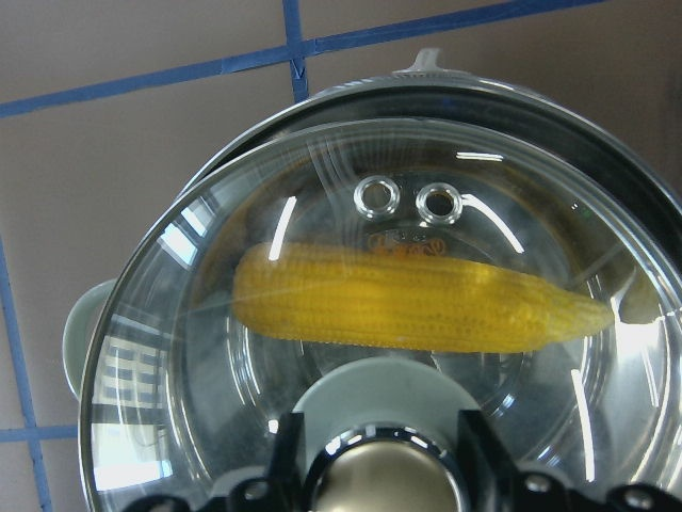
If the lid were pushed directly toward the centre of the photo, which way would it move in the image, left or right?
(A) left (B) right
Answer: A
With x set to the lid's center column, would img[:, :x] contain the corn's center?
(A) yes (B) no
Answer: A
